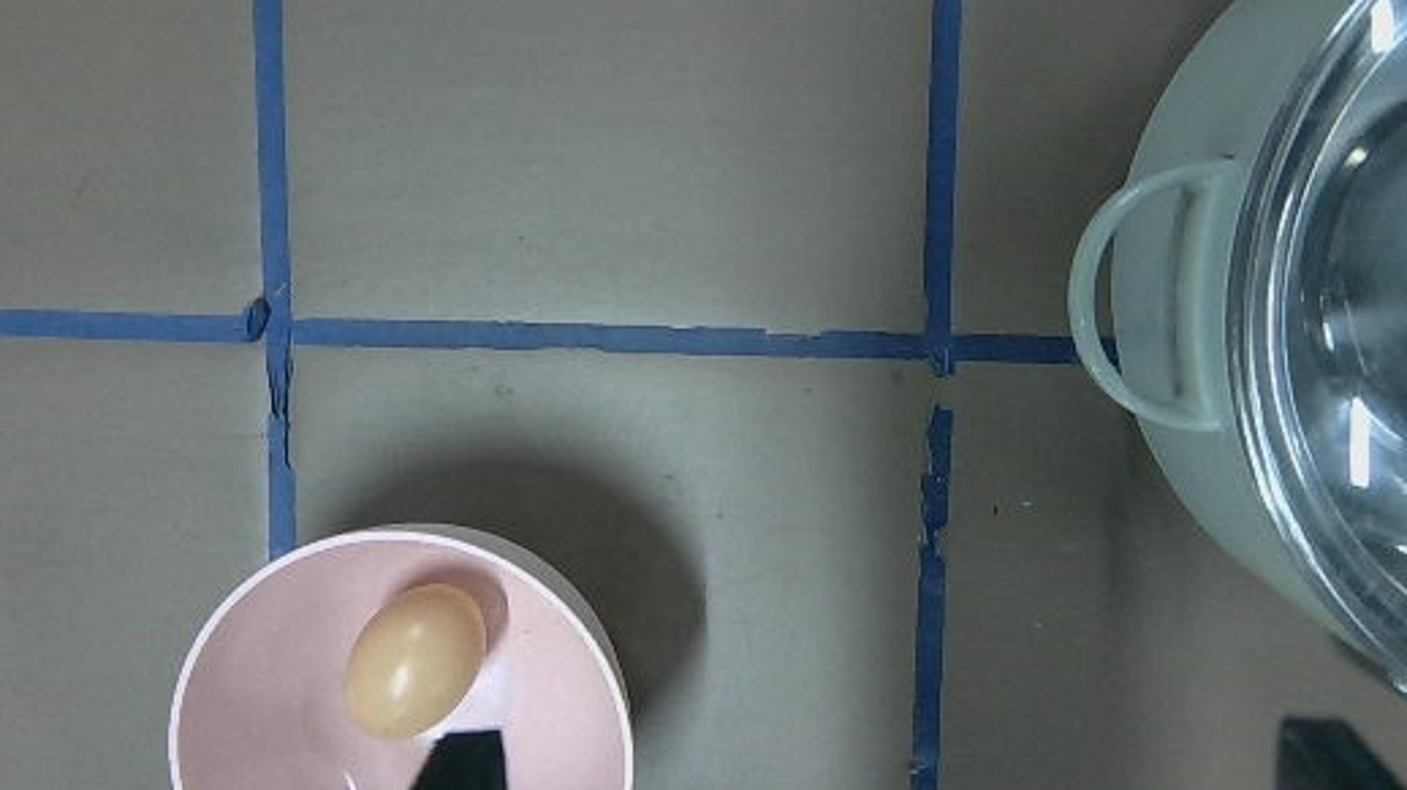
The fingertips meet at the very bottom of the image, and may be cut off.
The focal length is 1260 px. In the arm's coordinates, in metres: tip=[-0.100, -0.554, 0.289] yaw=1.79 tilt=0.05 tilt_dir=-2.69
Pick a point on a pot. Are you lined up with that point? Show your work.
Pot: at (1370, 232)
Going straight down, the gripper lands at: (835, 410)
Error right in the picture: about 0.172 m
Error up in the picture: about 0.062 m
Picture right, in the arm's axes = (cos(yaw), sin(yaw)) = (cos(1.79), sin(1.79)) = (-0.217, 0.976)
Picture up, in the arm's axes = (-sin(yaw), cos(yaw)) = (-0.976, -0.217)
Move = error right * picture right + error up * picture up = 0.172 * (-0.217, 0.976) + 0.062 * (-0.976, -0.217) = (-0.098, 0.154) m
Target = tip + move = (-0.100, -0.554) + (-0.098, 0.154) = (-0.198, -0.400) m
Distance to move = sqrt((-0.098)^2 + 0.154^2) = 0.183 m
Lined up (within 0.02 m)? 0.183 >= 0.02, so no
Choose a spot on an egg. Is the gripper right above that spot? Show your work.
Egg: at (416, 655)
Going straight down, the gripper lands at: (835, 410)
Error right in the picture: about -0.144 m
Error up in the picture: about -0.076 m
Picture right, in the arm's axes = (cos(yaw), sin(yaw)) = (cos(1.79), sin(1.79)) = (-0.217, 0.976)
Picture up, in the arm's axes = (-sin(yaw), cos(yaw)) = (-0.976, -0.217)
Move = error right * picture right + error up * picture up = -0.144 * (-0.217, 0.976) + (-0.076) * (-0.976, -0.217) = (0.105, -0.124) m
Target = tip + move = (-0.100, -0.554) + (0.105, -0.124) = (0.005, -0.678) m
Distance to move = sqrt(0.105^2 + (-0.124)^2) = 0.162 m
Lined up (within 0.02 m)? 0.162 >= 0.02, so no
